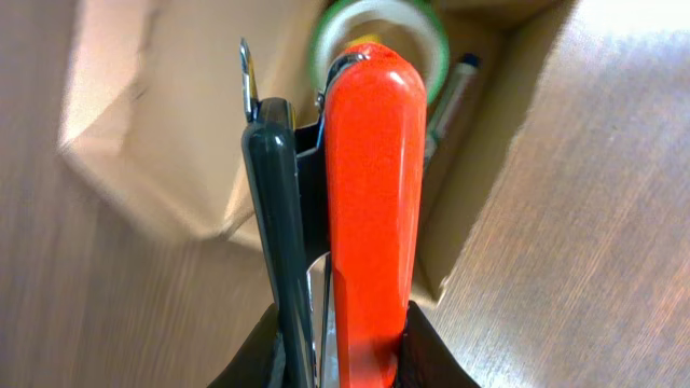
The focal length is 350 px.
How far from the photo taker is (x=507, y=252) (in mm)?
302

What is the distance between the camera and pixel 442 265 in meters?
0.224

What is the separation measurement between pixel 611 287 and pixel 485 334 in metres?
0.114

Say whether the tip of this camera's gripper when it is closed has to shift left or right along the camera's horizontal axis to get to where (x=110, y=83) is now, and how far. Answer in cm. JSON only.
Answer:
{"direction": "left", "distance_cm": 17.7}

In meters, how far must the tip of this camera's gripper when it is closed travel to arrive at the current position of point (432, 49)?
0.200

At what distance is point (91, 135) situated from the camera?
0.264m

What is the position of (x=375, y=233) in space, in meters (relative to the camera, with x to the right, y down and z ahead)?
(0.005, 0.007, 0.064)

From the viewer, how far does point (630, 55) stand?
0.855 feet

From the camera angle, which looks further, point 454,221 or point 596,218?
point 596,218

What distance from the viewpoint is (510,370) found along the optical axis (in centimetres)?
32.4

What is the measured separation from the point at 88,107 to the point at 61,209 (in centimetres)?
14.0

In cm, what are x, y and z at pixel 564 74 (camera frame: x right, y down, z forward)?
(16.9, -9.3, 26.8)

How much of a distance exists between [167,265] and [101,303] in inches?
3.50

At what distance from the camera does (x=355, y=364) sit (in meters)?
0.081

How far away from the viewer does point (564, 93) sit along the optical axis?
0.888ft

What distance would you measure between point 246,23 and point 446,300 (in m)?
0.292

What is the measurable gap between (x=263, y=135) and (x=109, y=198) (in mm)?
344

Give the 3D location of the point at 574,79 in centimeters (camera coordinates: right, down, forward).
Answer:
(17.6, -9.0, 26.8)

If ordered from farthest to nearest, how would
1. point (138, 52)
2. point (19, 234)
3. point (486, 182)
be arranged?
point (19, 234) → point (138, 52) → point (486, 182)

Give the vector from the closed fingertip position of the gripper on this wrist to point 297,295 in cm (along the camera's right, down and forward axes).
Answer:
(-0.9, -1.3, -2.5)

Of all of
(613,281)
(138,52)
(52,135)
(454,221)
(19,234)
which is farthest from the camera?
(19,234)

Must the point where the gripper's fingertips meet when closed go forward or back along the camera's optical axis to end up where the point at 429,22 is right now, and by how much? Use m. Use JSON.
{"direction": "forward", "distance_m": 0.129}

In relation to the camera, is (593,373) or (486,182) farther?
(593,373)

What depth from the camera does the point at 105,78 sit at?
258 millimetres

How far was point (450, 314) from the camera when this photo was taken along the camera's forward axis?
1.044 feet

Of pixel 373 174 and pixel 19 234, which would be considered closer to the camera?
pixel 373 174

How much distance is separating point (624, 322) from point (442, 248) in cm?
20.7
